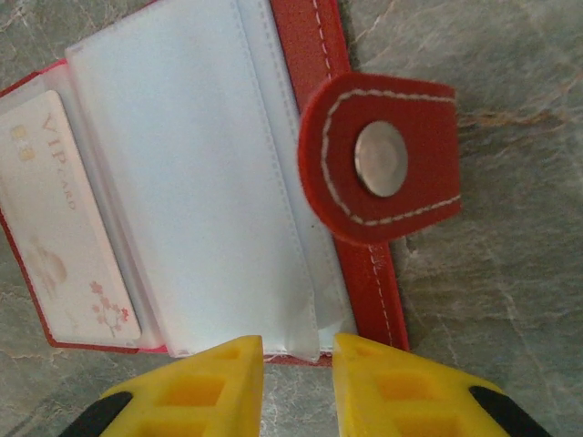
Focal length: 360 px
1. The gripper should point straight at the pale credit card. How far must it move in each in-plane direction?
Options: right 8.9 centimetres, down 2.2 centimetres | left 8.9 centimetres, up 2.2 centimetres | right 8.9 centimetres, up 2.2 centimetres | left 8.9 centimetres, down 2.2 centimetres
left 8.9 centimetres, up 2.2 centimetres
2. Measured only along the gripper's pointing direction, how far away from the fingertips is the pale credit card?
Options: 4.7 centimetres | 8.3 centimetres
4.7 centimetres
